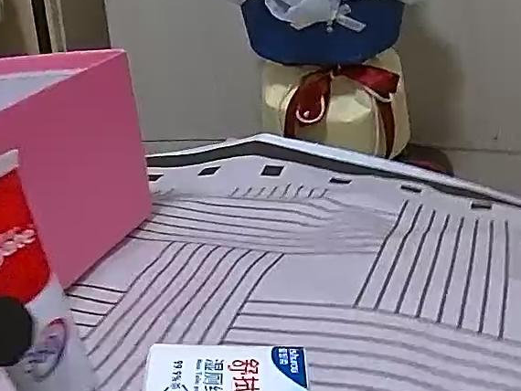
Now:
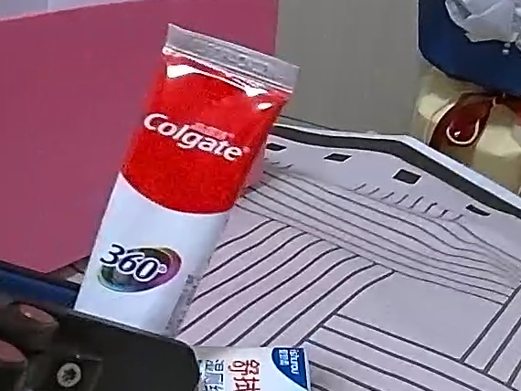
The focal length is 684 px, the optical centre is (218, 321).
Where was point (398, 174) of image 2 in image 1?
[264, 170]
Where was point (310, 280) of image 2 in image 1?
[218, 281]
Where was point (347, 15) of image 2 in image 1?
[179, 33]
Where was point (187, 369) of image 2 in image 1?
moved
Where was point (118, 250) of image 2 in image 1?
moved
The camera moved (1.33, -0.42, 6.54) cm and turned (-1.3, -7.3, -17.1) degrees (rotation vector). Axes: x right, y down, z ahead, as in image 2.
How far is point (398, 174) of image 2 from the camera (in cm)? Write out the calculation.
In image 1: (264, 170)
Lens distortion: too large to triangulate
Estimated depth ≈ 44.2 cm
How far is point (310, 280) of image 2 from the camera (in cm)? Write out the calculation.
In image 1: (218, 281)
Lens distortion: small
With the camera's turn undone = (218, 281) rotated by (1.3, 7.3, 17.1) degrees = (319, 280)
Shift in x = 319 - 310 = 9 px, too small to triangulate
Estimated depth ≈ 30.4 cm
